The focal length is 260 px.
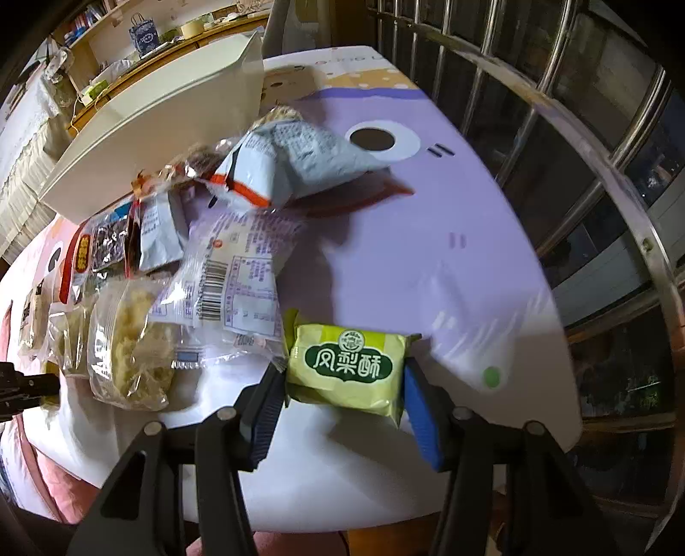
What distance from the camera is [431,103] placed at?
0.772 feet

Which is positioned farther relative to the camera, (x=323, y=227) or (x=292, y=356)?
(x=323, y=227)

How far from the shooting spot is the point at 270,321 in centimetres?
11.8

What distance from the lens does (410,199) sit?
17.8 centimetres

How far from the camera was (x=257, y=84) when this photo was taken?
0.699 feet

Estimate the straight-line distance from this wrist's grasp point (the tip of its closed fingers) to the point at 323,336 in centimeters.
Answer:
2.3

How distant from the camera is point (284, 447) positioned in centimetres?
12.4

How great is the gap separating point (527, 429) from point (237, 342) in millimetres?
124

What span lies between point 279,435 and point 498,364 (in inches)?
5.22

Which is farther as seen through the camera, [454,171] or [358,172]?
[454,171]

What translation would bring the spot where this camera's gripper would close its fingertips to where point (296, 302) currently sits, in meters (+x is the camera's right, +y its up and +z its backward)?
(-0.029, 0.032, -0.025)

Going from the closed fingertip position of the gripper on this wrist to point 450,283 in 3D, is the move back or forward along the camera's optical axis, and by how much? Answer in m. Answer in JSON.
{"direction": "forward", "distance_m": 0.024}

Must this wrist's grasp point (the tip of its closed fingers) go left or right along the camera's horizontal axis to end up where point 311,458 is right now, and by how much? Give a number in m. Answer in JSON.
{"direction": "left", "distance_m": 0.019}

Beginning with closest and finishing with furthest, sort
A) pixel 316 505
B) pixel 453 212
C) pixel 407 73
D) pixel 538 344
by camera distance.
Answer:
pixel 316 505, pixel 538 344, pixel 453 212, pixel 407 73

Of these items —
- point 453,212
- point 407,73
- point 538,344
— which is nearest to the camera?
point 538,344

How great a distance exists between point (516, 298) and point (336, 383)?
0.13 m

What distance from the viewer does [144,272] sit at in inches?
5.64

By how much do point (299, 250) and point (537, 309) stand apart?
166 mm

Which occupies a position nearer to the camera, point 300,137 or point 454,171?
point 300,137

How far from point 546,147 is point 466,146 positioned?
11.5 centimetres

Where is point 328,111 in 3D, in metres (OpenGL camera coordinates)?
(-0.016, 0.198, -0.232)

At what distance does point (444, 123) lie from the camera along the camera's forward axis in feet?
0.71

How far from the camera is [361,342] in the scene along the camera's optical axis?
0.381ft

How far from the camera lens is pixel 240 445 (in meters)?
0.07

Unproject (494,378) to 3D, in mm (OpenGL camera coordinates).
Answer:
(88, -49, -130)

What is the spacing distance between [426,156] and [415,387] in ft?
0.63

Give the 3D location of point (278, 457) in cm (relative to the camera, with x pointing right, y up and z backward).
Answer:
(-3.6, -9.0, -12.2)
